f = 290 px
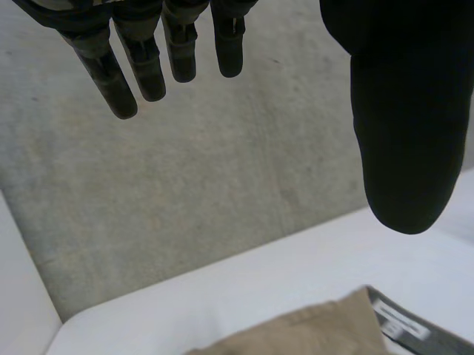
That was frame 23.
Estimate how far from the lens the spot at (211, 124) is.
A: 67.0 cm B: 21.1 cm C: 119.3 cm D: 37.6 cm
A
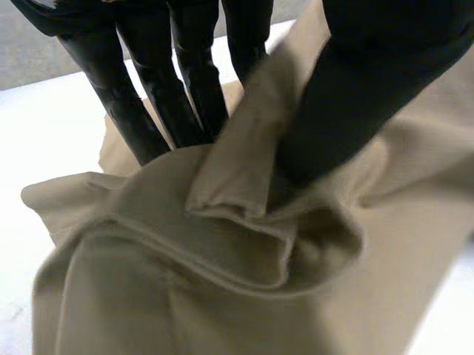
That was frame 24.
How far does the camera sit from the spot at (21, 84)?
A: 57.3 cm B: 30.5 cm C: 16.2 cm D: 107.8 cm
A
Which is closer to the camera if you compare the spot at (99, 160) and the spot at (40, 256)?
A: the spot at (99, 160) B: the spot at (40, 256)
B
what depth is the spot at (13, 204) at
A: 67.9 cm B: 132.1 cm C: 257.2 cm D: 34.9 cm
D
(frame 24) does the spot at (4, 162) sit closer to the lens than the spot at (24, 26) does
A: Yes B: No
A
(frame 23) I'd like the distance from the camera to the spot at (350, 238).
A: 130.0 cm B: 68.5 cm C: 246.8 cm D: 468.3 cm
B
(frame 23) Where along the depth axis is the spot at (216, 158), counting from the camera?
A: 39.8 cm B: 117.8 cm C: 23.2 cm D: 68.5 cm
D
